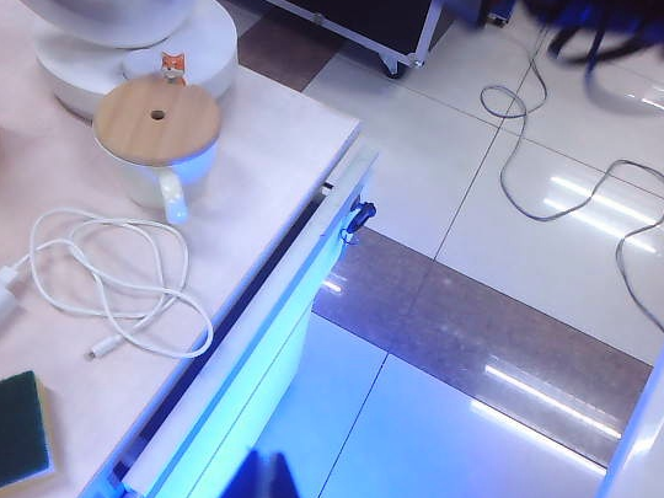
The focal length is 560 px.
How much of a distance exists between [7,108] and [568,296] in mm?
1325

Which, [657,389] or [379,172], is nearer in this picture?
[657,389]

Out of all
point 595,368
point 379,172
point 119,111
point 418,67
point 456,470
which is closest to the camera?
point 119,111

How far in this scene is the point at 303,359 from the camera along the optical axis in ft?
4.094

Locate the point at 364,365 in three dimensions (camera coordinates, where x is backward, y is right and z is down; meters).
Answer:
(-1.262, 0.073, 0.263)

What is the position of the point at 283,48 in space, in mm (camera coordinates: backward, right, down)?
(-1917, -168, -694)

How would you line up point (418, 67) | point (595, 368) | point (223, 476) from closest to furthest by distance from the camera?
point (223, 476) < point (595, 368) < point (418, 67)

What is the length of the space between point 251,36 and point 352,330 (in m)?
1.164

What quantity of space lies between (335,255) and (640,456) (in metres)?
0.330

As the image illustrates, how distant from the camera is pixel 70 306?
445 mm

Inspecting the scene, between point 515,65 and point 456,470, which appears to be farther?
point 515,65

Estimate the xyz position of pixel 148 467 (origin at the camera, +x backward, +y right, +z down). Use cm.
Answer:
(-40.8, -13.3, 15.9)

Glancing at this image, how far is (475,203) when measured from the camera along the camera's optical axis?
160.9 centimetres

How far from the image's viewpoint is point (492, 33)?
2.129 m

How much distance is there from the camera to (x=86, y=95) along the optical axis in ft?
1.739

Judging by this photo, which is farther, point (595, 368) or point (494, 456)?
point (595, 368)

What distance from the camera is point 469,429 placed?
1.214 m

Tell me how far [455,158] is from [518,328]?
23.02 inches

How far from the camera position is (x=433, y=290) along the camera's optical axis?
140.7cm

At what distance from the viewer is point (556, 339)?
1.375m

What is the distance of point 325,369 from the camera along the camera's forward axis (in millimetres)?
1242

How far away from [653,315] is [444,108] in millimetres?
868

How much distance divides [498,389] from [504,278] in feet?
1.026
